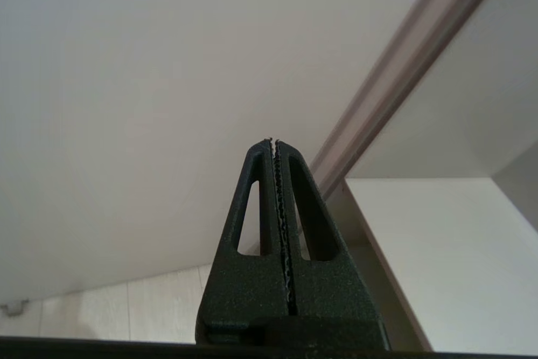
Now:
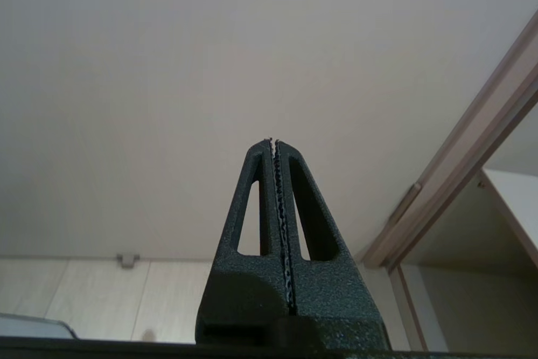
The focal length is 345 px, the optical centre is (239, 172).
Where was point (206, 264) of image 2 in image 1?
[105, 287]
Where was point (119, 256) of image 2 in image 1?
[3, 306]
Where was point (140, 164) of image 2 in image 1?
[10, 226]
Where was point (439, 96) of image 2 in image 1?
[306, 131]
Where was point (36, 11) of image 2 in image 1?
out of view
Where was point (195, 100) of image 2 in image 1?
[64, 164]
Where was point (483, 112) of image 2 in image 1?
[342, 140]
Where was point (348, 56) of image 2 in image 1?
[222, 111]
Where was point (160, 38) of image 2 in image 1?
[9, 116]
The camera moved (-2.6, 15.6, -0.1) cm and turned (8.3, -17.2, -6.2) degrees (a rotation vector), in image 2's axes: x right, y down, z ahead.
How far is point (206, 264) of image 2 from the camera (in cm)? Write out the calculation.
Match in image 1: (105, 287)
Lens distortion: small
Without the rotation = (105, 287) rotated by (-8.3, 17.2, 6.2) degrees = (197, 325)
Parallax in y = 325 - 264 = 61 px
Pixels from centre = 325 - 172 = 153 px
Depth = (focal length * move down - pixels from centre * move ahead) / parallax = (345 * 15.6 - 153 * (-0.1)) / 61 = (5382 - (-15.3)) / 61 = 5397.3 / 61 = 88.5 cm
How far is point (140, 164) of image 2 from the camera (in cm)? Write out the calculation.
Match in image 1: (10, 226)
Lens distortion: small
Without the rotation = (10, 226) rotated by (-8.3, 17.2, 6.2) degrees = (127, 250)
Parallax in y = 250 - 164 = 86 px
Pixels from centre = 250 - 172 = 78 px
Depth = (focal length * move down - pixels from centre * move ahead) / parallax = (345 * 15.6 - 78 * (-0.1)) / 86 = (5382 - (-7.8)) / 86 = 5389.8 / 86 = 62.7 cm
